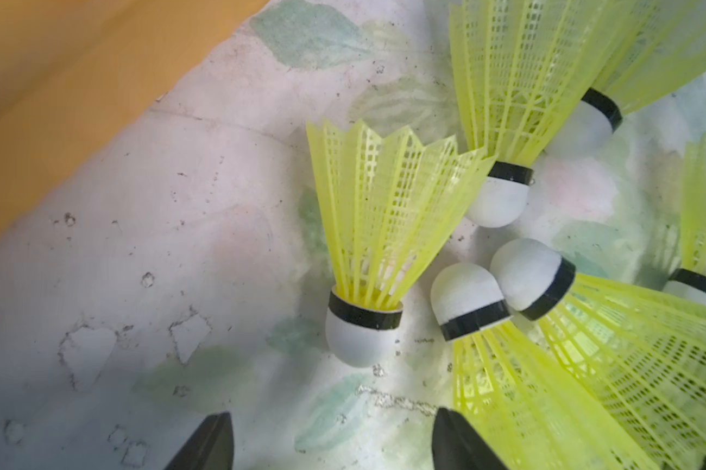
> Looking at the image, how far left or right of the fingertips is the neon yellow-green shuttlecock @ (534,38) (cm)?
Roughly 7.5 cm right for the neon yellow-green shuttlecock @ (534,38).
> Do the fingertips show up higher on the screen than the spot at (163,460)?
Yes.
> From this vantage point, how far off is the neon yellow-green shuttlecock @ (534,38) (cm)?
That's 13.6 cm.
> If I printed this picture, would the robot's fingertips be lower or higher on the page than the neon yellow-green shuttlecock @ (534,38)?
The robot's fingertips are lower in the picture.
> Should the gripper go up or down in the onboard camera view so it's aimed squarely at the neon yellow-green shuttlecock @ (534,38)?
Up, toward the neon yellow-green shuttlecock @ (534,38).
